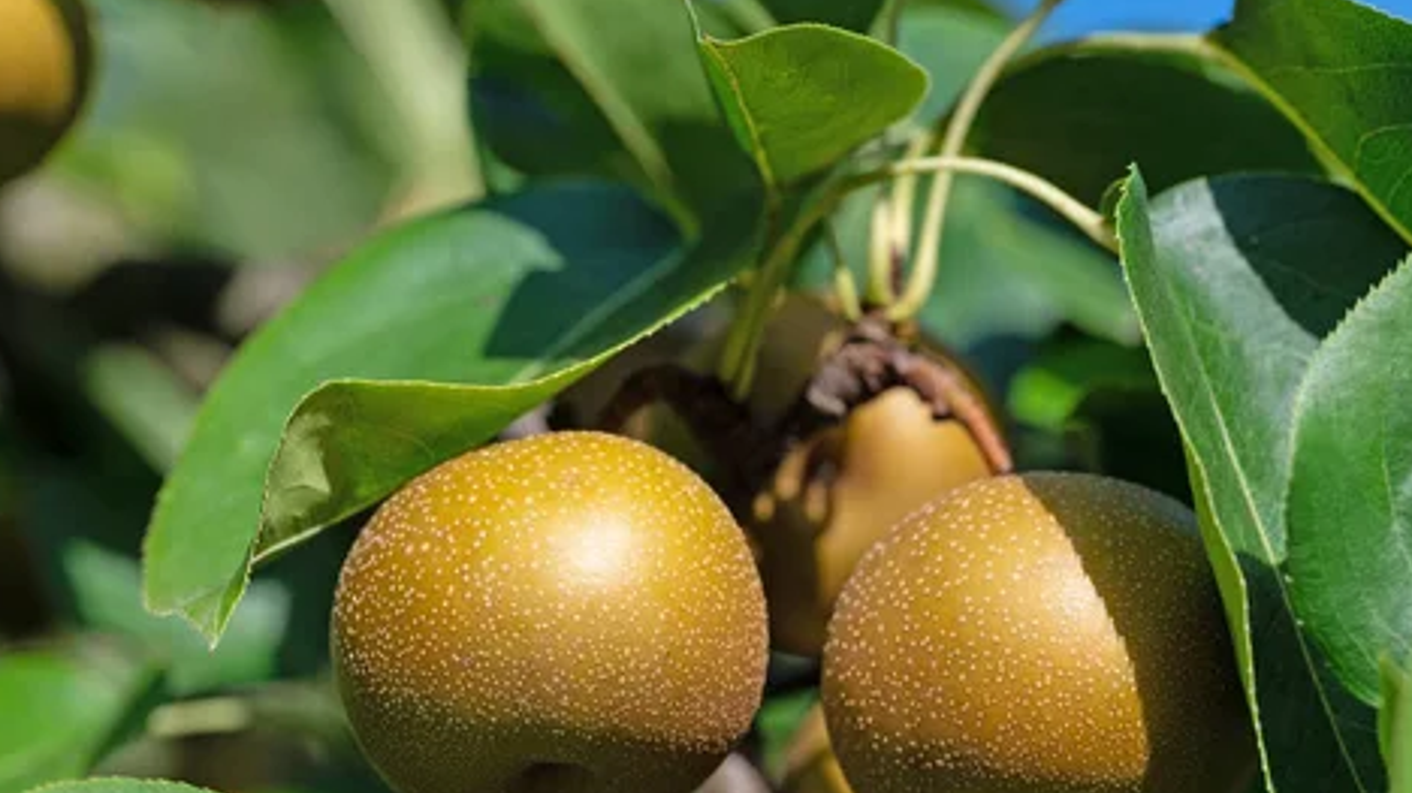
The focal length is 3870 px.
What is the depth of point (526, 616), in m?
0.661
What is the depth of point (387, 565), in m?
0.676
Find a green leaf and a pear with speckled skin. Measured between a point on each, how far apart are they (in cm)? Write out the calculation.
Green leaf: pixel (1238, 441), depth ≈ 70.0 cm
Pear with speckled skin: pixel (550, 637), depth ≈ 66.1 cm
Difference in the image plane ≈ 12.8 cm
Depth difference = 70.0 − 66.1 = 3.9 cm
Distance = √(difference in the image plane² + depth difference²) = √(12.8² + 3.9²) = 13.4 cm
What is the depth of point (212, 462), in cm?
75.3
